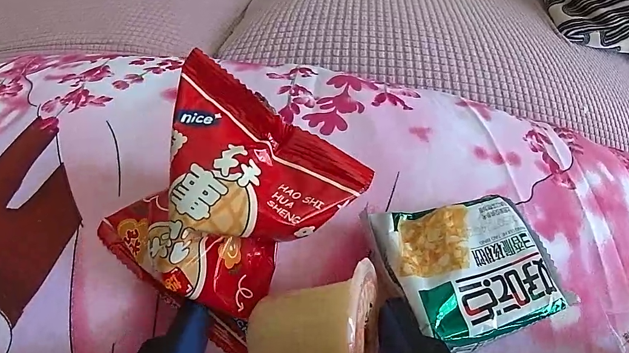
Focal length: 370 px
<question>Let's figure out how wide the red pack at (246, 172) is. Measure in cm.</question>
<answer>5</answer>
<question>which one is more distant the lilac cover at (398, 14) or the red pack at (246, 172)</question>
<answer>lilac cover</answer>
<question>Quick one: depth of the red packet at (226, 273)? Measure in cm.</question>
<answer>11</answer>
